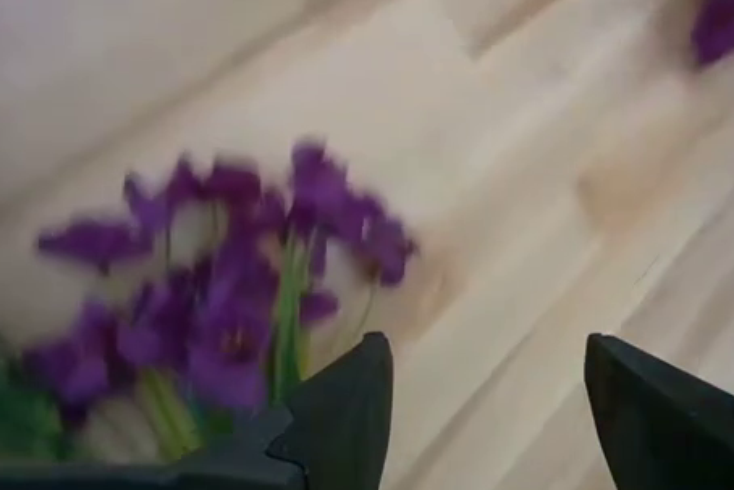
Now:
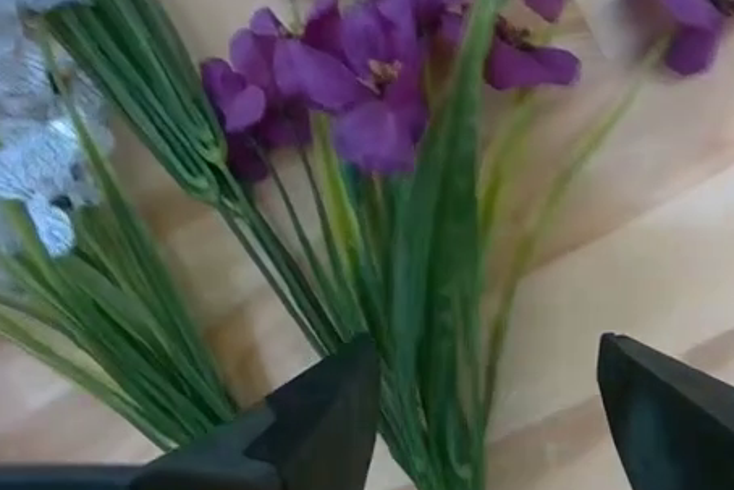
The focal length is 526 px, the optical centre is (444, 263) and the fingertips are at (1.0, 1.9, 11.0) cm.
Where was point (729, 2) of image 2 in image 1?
[405, 248]
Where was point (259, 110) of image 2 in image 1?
[102, 379]
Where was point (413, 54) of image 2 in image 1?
[248, 325]
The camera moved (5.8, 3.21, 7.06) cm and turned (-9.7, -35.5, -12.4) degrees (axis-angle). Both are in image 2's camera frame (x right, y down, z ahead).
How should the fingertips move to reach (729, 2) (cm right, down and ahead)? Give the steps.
In image 1: (405, 248)
Lens distortion: small
With the camera's turn undone = (405, 248) rotated by (9.7, 35.5, 12.4) degrees = (781, 176)
Disparity in y = 176 - 2 = 174 px
Pixels from centre = 176 - 263 = -87 px
Depth = (focal length * move down - pixels from centre * move ahead) / disparity = (526 * 3.21 - (-87) * 7.06) / 174 = (1688.46 - (-614.22)) / 174 = 2302.68 / 174 = 13.2 cm
Right of the camera: about 7.3 cm
Down from the camera: about -6.6 cm
Offset = (right, down, depth) - fingertips = (7.3, -6.6, 13.2) - (1.0, 1.9, 11.0) = (6.3, -8.5, 2.2) cm
If I closed now, would that point be between the fingertips? no
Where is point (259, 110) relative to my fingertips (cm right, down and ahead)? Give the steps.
In image 1: (102, 379)
Lens distortion: small
With the camera's turn undone = (102, 379) rotated by (9.7, 35.5, 12.4) degrees = (462, 245)
Disparity in x = 462 - 259 = 203 px
Pixels from centre = 462 - 444 = 18 px
Depth = (focal length * move right - pixels from centre * move ahead) / disparity = (526 * 5.8 - 18 * 7.06) / 203 = (3050.8 - 127.08) / 203 = 2923.72 / 203 = 14.4 cm
Right of the camera = (x - centre x) * depth / focal length = (259 - 444) * 14.4 / 526 = -5.1 cm
Down from the camera = (y - centre y) * depth / focal length = (110 - 263) * 14.4 / 526 = -4.2 cm
Offset = (right, down, depth) - fingertips = (-5.1, -4.2, 14.4) - (1.0, 1.9, 11.0) = (-6.1, -6.1, 3.4) cm
If I closed now, would that point be between the fingertips? no
